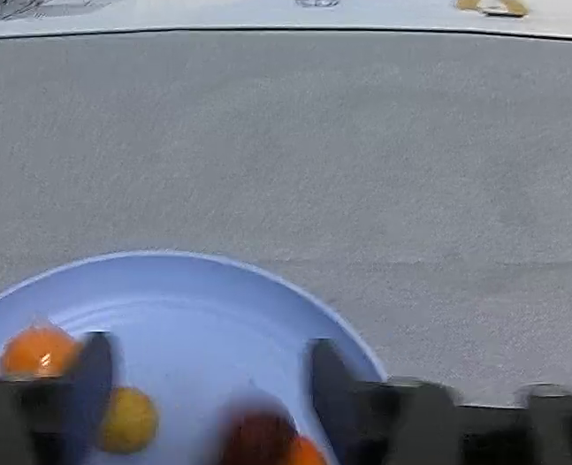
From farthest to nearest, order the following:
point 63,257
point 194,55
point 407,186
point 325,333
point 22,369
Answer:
point 194,55
point 407,186
point 63,257
point 325,333
point 22,369

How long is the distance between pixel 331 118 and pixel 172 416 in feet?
0.678

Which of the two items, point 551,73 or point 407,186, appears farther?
point 551,73

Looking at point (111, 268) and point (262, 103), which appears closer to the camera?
point (111, 268)

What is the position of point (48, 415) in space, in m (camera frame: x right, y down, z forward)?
(-0.034, 0.027, 0.091)

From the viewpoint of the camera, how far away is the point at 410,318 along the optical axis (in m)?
0.295

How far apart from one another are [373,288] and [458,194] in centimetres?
8.0

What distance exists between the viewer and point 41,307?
0.278 m

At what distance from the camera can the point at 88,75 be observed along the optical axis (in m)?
0.424

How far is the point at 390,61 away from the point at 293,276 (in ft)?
0.622

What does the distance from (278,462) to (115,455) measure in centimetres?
7.2

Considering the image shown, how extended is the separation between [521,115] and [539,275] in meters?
0.126

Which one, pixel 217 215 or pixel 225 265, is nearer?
pixel 225 265

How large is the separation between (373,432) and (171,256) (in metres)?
0.205

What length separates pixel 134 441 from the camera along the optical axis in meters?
0.241

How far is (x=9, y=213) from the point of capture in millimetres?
340

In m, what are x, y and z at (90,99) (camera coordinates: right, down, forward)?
(-0.124, -0.085, 0.405)

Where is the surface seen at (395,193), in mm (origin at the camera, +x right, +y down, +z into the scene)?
(58, -20, 349)

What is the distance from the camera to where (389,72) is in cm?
42.1

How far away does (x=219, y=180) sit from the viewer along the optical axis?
356 millimetres

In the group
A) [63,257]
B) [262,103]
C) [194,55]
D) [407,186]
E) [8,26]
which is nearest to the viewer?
[63,257]

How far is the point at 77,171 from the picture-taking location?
14.28 inches

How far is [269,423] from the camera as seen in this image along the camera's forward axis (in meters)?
0.229
